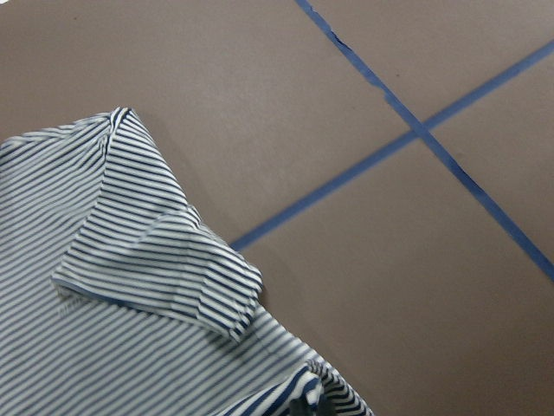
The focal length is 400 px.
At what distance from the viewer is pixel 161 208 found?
1.092 ft

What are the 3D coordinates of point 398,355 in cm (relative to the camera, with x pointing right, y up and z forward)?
(8.6, -10.6, 28.5)

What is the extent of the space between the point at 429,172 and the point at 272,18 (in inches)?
9.00

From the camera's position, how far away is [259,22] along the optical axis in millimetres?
417

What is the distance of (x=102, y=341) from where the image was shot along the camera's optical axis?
0.989 feet

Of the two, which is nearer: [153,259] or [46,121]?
[153,259]

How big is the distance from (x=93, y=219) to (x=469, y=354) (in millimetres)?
314

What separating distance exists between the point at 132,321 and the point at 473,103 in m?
0.344

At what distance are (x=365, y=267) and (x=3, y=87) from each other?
1.315ft

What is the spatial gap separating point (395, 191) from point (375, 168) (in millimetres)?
27

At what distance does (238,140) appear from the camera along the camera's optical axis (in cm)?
36.5

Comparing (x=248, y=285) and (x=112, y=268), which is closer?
(x=248, y=285)

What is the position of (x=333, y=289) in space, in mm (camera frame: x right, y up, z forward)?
(42, -64, 306)

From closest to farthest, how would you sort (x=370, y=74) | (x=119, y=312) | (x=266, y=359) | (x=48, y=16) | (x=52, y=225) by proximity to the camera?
(x=266, y=359) < (x=119, y=312) < (x=52, y=225) < (x=370, y=74) < (x=48, y=16)

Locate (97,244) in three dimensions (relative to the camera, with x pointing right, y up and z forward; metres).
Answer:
(-0.151, -0.032, 0.334)

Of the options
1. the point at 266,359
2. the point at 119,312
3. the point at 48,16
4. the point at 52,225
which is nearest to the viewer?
the point at 266,359

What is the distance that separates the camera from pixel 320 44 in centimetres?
40.0

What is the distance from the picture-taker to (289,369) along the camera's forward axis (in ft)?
0.930

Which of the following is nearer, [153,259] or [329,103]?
[153,259]

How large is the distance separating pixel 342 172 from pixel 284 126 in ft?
0.230

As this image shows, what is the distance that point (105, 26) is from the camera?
0.432 meters

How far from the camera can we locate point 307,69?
389 mm

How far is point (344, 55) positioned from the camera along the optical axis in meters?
0.392
